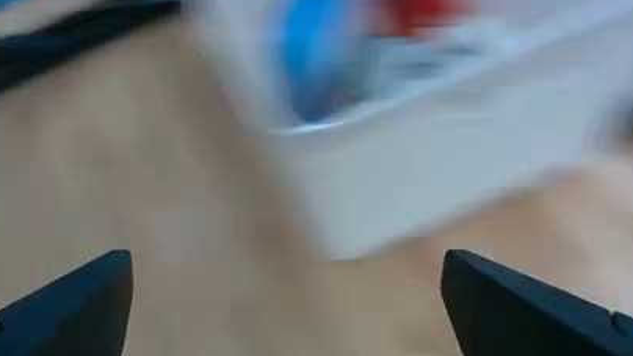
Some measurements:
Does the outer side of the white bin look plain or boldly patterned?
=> It looks plain white, with no bold pattern visible through the blur.
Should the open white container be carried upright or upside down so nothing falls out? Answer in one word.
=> Upright
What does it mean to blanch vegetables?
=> Boil briefly, then cool in ice water
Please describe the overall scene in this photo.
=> A blurry view shows a white open container holding blue, red and whitish items, resting on a light tan surface. Two dark gripper fingers reach in from the bottom corners, and something black lies at the upper left.
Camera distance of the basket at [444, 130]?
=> 12.6 in
